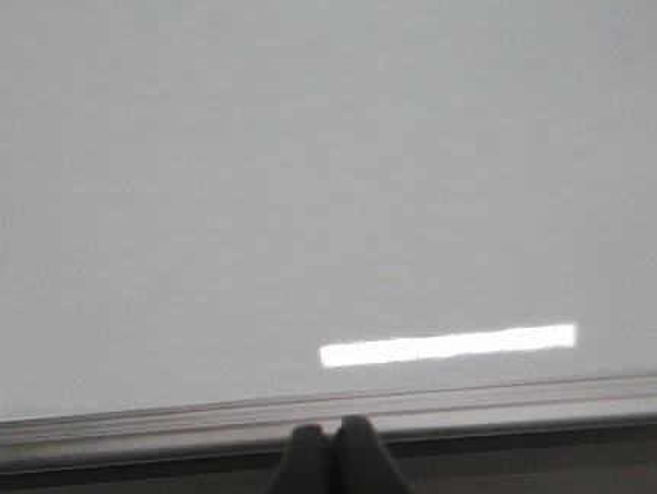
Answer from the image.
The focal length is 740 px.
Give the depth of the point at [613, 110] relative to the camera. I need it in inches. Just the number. 12.3
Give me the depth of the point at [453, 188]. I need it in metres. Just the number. 0.314
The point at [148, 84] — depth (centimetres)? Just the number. 33.5
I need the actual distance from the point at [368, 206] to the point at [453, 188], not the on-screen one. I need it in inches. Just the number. 1.4
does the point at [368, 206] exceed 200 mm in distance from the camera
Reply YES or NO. YES
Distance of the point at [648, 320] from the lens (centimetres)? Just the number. 29.8
